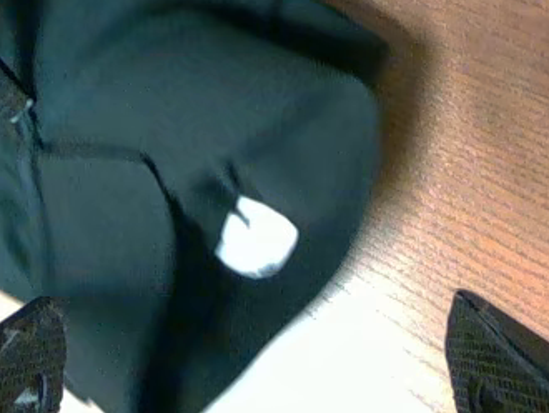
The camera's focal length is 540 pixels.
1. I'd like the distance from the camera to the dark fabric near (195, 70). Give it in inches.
About 9.0 inches.
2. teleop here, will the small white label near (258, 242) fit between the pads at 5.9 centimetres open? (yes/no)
yes
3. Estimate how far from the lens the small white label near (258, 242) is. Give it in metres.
0.241 metres from the camera.
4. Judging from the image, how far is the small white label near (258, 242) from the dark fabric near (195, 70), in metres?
Looks like 0.080 metres.
